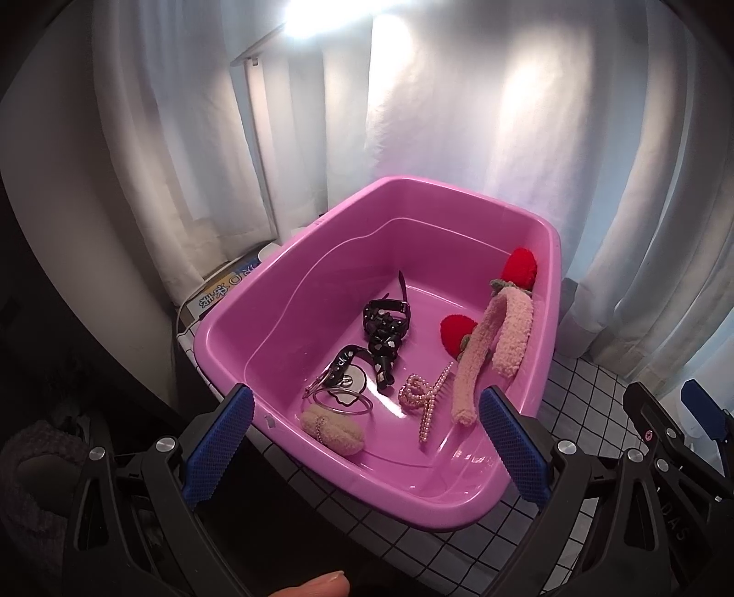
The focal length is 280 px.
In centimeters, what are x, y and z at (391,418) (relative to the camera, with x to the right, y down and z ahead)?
(3.1, 14.0, 33.5)

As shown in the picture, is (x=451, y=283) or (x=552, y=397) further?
(x=451, y=283)

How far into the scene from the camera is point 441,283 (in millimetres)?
448

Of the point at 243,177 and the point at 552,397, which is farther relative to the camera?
the point at 243,177

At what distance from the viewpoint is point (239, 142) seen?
1.219 feet

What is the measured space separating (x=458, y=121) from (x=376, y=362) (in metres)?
0.37

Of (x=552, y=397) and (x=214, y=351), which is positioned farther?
(x=552, y=397)

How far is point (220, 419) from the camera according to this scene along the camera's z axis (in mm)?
81

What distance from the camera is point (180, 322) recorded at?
46.3cm

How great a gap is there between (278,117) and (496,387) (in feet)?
1.67

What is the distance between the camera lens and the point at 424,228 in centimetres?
40.4

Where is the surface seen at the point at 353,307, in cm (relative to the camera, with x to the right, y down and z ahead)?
(-2.0, 0.0, 41.0)

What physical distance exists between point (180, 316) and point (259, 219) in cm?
24.8

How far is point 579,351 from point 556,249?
0.711 ft

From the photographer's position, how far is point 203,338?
7.70 inches

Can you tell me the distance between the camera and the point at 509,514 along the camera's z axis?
0.24 m

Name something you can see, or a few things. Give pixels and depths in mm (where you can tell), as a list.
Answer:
- beige fluffy scrunchie (333, 427): 273 mm
- black studded strap (383, 331): 385 mm
- pink plastic tub (285, 322): 292 mm
- printed box (225, 290)
- pink fuzzy headband (514, 335): 222 mm

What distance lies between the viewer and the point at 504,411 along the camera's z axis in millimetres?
88
